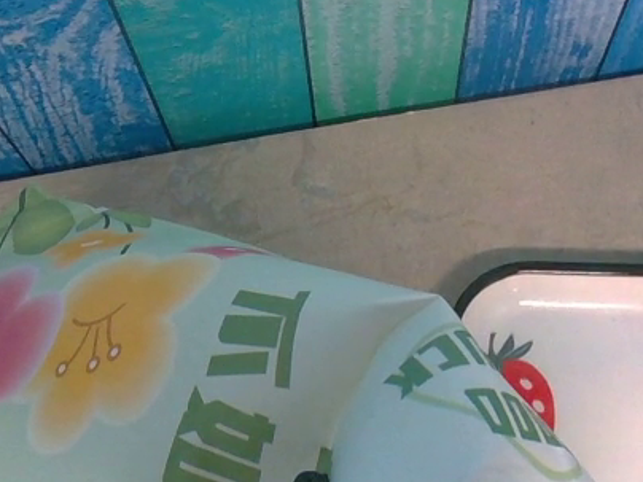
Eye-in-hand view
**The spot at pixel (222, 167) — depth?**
38.6 cm

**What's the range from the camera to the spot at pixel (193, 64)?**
36.4 cm

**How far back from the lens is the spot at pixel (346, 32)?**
36.1 cm

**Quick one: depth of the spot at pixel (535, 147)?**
37.6 cm

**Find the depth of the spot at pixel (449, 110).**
39.4 cm

